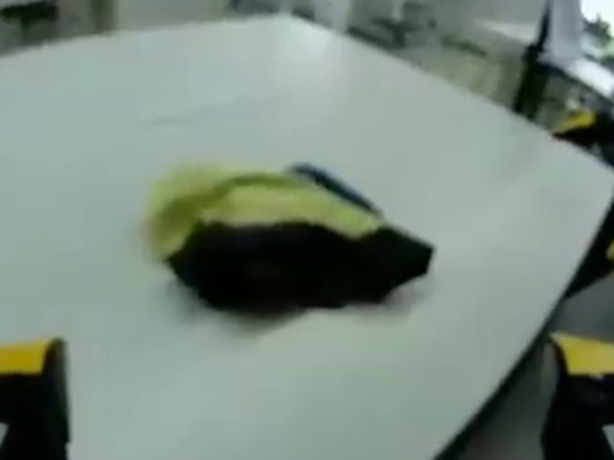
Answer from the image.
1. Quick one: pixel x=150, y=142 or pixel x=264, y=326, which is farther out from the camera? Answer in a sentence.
Pixel x=150, y=142 is the farther one.
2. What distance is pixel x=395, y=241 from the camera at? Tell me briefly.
37.9 centimetres.
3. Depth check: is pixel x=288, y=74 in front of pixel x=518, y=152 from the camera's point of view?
No.
